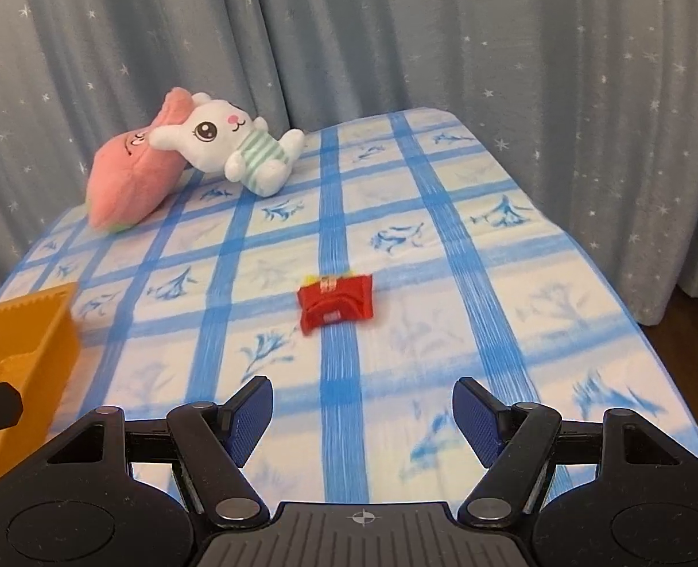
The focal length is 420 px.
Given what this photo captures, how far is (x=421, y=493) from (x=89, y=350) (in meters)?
0.361

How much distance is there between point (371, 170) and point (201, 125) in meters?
0.225

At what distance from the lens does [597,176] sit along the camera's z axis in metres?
0.910

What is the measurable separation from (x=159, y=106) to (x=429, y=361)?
76.5 cm

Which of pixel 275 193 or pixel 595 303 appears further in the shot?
pixel 275 193

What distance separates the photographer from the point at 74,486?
55 mm

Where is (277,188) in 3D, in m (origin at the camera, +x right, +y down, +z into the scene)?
(-0.091, -0.120, 0.532)

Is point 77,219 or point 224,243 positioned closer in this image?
point 224,243

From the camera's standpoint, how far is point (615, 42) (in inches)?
26.78

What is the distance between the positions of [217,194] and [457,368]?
0.452 m

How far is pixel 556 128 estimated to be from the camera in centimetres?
79.7

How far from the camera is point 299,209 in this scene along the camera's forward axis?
19.81 inches

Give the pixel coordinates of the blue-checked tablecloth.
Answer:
(422, 253)

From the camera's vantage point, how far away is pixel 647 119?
754 millimetres

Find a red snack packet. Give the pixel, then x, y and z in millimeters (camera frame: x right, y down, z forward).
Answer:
(337,306), at (-9, 18, 335)

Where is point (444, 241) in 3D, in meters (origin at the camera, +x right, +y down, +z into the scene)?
(0.089, -0.039, 0.394)

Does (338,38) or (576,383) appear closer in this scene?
(576,383)

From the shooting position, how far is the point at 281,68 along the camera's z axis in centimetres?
68.9

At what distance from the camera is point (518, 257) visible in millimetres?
356
